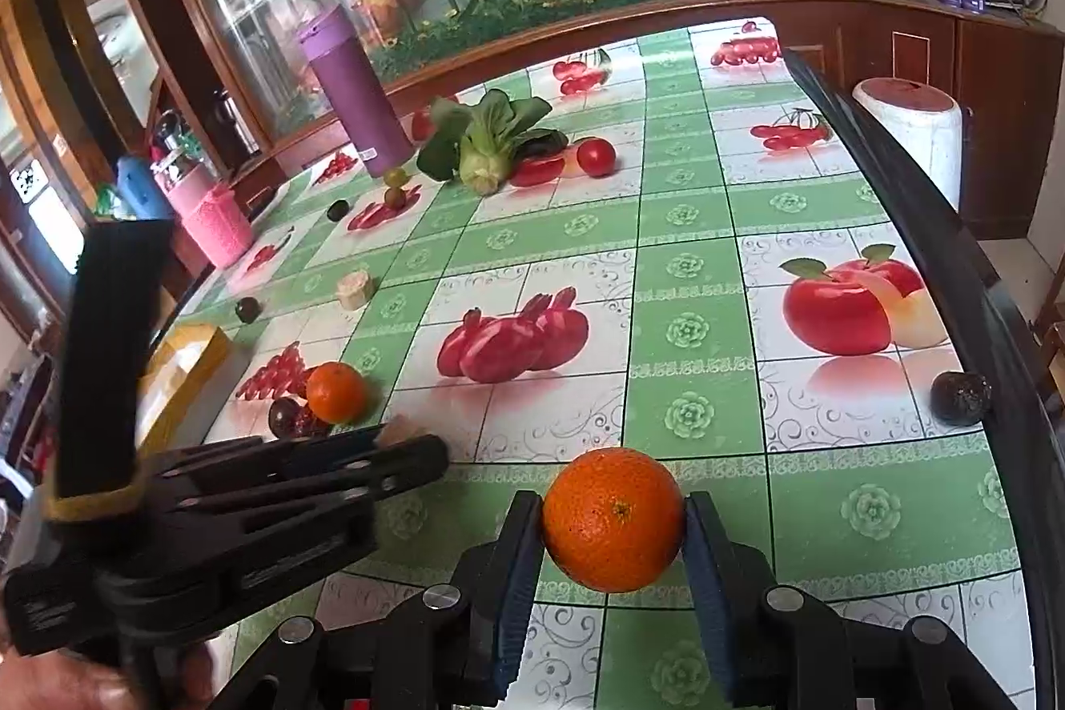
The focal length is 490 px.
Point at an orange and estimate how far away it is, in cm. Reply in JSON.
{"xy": [612, 509], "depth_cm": 10.9}
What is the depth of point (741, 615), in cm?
7.5
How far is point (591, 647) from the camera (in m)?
0.15
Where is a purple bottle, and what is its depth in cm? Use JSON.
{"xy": [331, 47], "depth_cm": 38.3}
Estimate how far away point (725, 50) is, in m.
0.44
